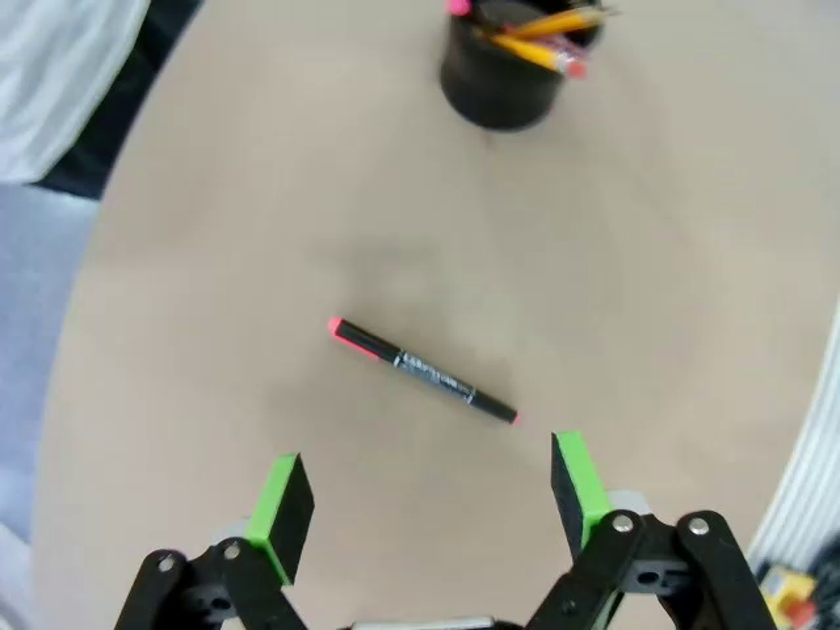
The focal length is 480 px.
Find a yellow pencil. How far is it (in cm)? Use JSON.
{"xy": [579, 19], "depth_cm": 19.5}
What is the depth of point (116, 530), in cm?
31.0
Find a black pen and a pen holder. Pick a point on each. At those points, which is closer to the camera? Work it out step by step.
Black pen: at (348, 334), depth ≈ 29.8 cm
Pen holder: at (503, 92), depth ≈ 24.7 cm
Compare the depths: 24.7 < 29.8
Closer to the camera: pen holder
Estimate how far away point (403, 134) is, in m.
0.30
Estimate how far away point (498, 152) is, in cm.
30.3
